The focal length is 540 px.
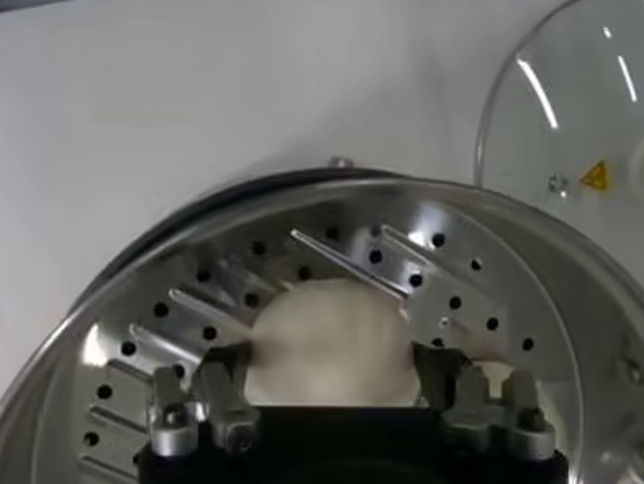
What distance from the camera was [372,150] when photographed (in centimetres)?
41.0

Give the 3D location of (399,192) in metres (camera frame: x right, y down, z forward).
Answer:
(0.027, -0.018, 0.194)

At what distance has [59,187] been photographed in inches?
14.22

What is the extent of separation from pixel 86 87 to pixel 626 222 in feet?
1.476

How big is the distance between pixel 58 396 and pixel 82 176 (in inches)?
6.97

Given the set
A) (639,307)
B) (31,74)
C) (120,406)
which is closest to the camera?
(639,307)

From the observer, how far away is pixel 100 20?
354 millimetres

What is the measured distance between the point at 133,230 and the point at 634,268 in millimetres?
426

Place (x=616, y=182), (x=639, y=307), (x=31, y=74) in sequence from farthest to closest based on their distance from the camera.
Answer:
(x=616, y=182), (x=31, y=74), (x=639, y=307)

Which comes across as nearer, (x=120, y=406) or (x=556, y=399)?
(x=120, y=406)

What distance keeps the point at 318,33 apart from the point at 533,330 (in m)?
0.252

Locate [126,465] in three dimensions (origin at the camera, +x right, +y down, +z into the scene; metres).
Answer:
(-0.091, 0.104, 0.250)

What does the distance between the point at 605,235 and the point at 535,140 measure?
0.109 metres

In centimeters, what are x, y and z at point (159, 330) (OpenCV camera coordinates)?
(-7.4, 4.0, 24.4)

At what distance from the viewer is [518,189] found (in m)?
0.443

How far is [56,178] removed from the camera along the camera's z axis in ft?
1.181

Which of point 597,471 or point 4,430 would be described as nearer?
point 4,430

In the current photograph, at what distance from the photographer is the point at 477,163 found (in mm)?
433

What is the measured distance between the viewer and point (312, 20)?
0.388m

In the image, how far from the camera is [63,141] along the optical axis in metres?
0.358

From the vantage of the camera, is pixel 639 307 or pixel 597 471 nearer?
pixel 639 307

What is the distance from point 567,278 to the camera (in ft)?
0.841

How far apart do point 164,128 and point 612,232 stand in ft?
1.252
